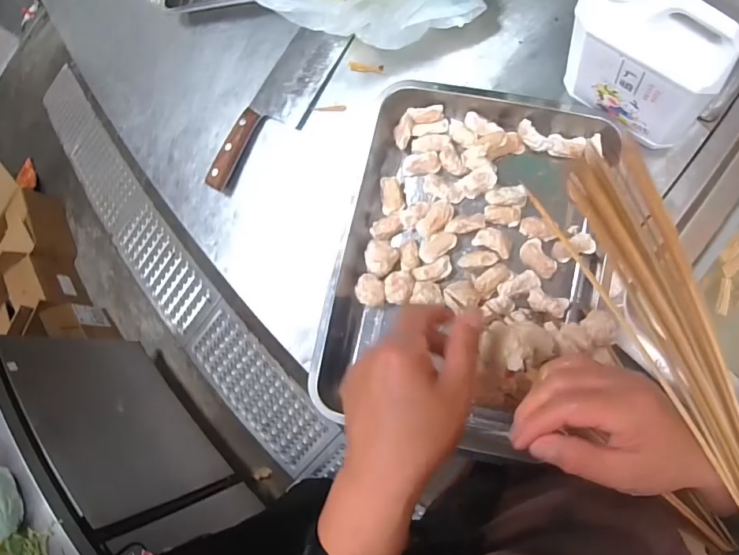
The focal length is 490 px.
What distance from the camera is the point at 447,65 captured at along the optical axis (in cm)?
57.9

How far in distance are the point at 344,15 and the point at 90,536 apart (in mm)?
1104

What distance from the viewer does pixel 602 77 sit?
0.42m

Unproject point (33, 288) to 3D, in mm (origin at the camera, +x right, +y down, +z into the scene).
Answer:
(-1364, 67, 1609)

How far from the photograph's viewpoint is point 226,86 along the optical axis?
2.270 ft

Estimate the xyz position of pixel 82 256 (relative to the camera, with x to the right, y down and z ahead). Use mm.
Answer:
(-1354, -70, 1983)

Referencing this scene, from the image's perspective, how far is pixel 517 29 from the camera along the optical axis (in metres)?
0.55

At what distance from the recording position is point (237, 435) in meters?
1.65

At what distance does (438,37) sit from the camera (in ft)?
1.95

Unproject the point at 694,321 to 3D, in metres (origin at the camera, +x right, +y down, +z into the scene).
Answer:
(0.185, 0.029, 0.235)

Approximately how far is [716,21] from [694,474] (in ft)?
1.13

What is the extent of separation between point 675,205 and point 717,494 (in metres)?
0.37

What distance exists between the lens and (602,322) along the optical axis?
42.0 cm

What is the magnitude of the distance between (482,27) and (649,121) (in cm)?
27.7

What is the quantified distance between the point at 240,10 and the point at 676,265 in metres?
0.74

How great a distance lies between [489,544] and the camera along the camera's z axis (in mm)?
313

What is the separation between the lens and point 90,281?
1936 millimetres
